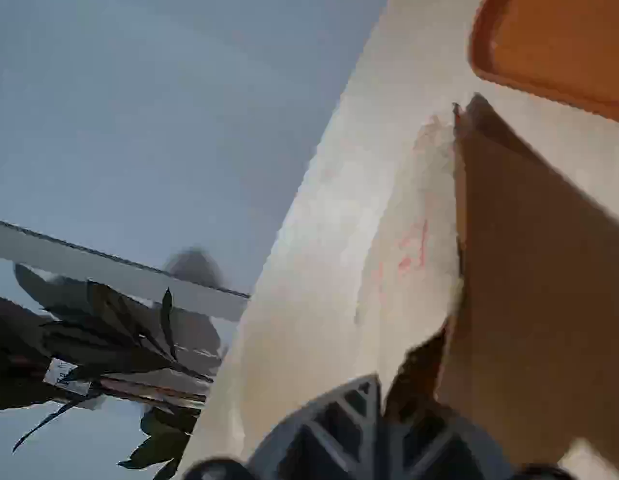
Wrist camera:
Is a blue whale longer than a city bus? Yes, an adult blue whale is usually much longer than a city bus.
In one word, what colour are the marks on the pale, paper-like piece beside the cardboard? Red
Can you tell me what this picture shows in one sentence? A tilted view of a pale tabletop with brown cardboard, a pale sheet with red marks and part of an orange tray, with a leafy plant off to the left and a dark gripper at the bottom.
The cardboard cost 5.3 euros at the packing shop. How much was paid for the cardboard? 5.3 euros
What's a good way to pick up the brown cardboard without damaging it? Grip it gently by an edge so it doesn't bend or crush.
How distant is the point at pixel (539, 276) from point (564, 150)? ~4.7 centimeters
